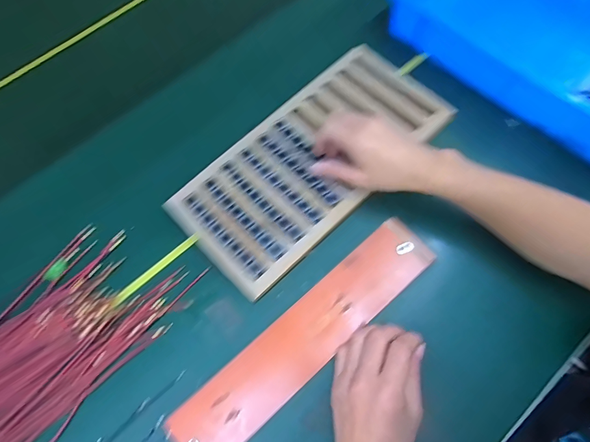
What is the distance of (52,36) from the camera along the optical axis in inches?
26.69

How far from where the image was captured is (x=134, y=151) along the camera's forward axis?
2.331ft

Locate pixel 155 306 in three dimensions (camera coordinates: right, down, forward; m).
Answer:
(-0.167, 0.102, 0.440)

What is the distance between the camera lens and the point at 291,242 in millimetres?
439

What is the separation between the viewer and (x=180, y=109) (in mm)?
719

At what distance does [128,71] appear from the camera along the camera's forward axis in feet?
2.20

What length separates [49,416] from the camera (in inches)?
15.72

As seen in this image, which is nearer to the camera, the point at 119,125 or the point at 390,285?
the point at 390,285

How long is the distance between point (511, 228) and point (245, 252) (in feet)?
0.98

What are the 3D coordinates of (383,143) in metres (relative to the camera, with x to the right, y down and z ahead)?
(0.101, -0.089, 0.418)

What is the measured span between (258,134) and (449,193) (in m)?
0.25

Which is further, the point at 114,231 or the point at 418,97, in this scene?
the point at 114,231

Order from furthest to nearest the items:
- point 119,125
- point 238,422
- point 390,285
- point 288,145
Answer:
point 119,125
point 288,145
point 390,285
point 238,422

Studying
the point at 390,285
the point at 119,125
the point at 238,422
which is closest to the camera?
the point at 238,422

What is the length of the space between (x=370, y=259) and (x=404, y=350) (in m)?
0.12

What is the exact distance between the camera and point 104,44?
2.122ft

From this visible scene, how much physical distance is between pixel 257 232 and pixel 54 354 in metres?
0.27

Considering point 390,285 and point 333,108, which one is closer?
point 390,285

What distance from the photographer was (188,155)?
746mm

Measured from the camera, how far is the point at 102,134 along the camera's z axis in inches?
26.92

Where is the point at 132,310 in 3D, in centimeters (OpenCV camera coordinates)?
(-19.5, 10.7, 44.0)

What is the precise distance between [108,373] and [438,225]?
424 millimetres

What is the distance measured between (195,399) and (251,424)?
6.7cm
